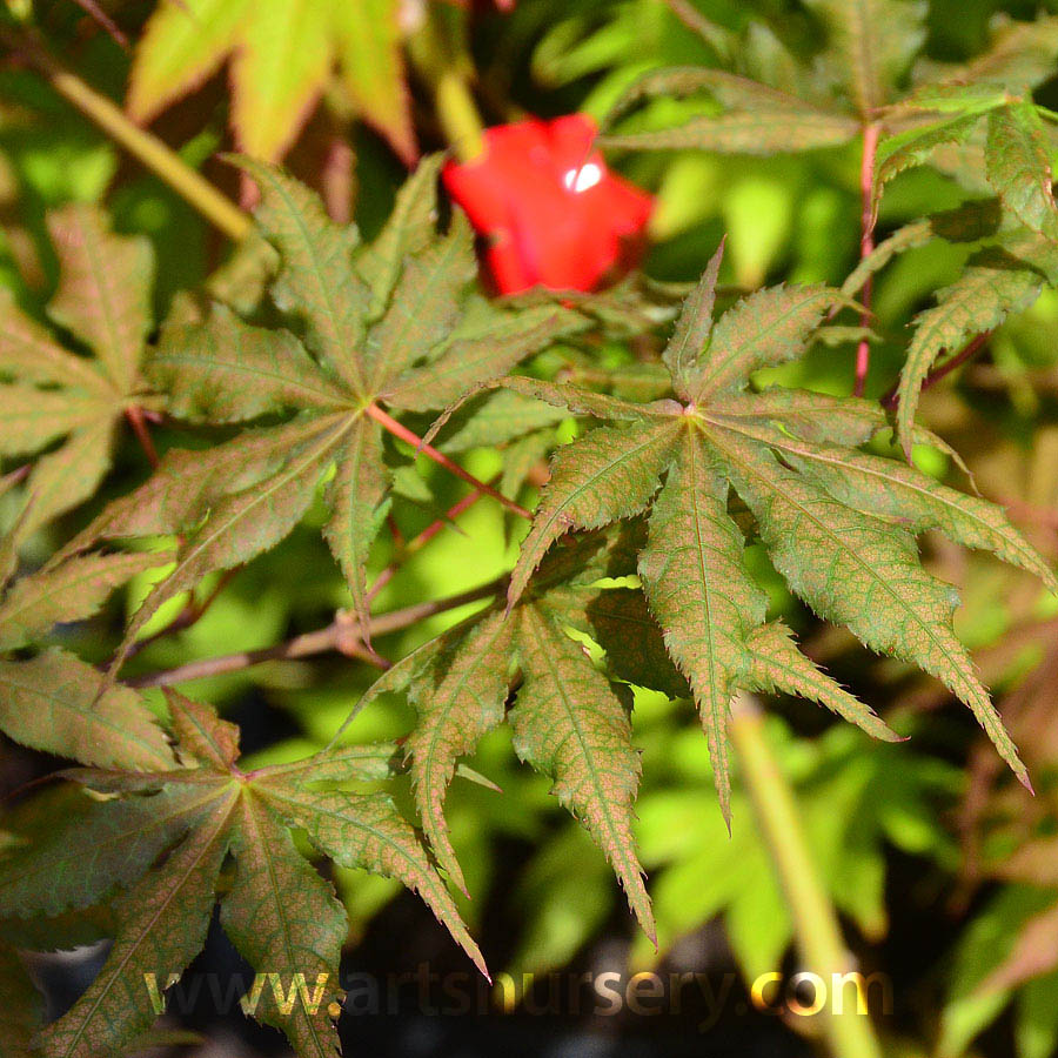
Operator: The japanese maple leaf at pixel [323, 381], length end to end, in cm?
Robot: 6.8 centimetres
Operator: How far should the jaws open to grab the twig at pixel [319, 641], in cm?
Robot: 0.3 centimetres
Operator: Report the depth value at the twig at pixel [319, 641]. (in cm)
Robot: 19.9 centimetres
